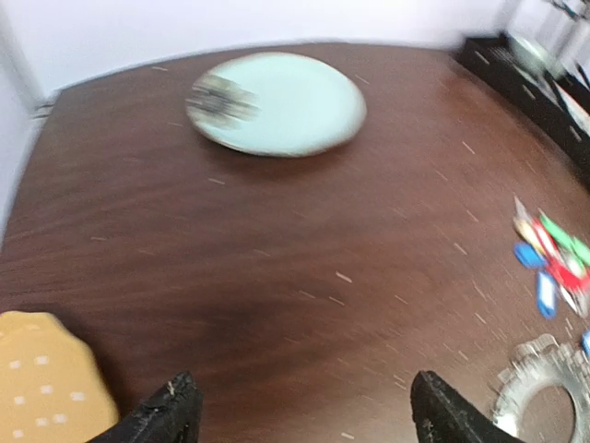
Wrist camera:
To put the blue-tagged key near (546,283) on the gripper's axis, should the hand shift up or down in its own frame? Down
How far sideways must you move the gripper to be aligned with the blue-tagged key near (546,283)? Right 25.2 centimetres
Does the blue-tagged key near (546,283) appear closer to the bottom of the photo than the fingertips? No
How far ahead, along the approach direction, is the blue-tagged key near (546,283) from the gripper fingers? 14.9 centimetres
